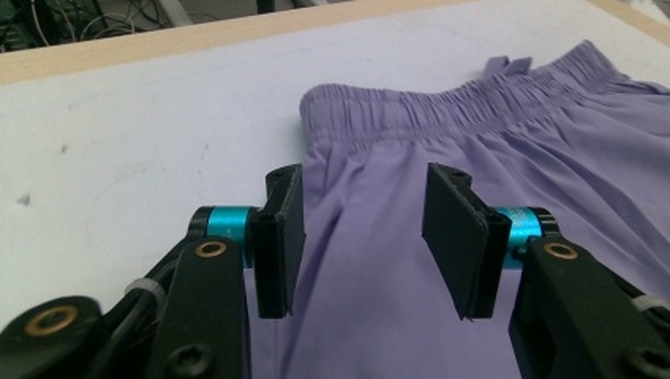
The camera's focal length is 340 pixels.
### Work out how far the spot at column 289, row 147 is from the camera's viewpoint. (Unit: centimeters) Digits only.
19.6

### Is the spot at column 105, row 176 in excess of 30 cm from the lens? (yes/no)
No

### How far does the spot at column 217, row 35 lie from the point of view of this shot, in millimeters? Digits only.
253

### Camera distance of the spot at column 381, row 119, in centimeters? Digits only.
20.0

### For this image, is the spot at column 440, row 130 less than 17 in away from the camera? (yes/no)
Yes

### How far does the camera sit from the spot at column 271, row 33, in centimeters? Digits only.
26.2

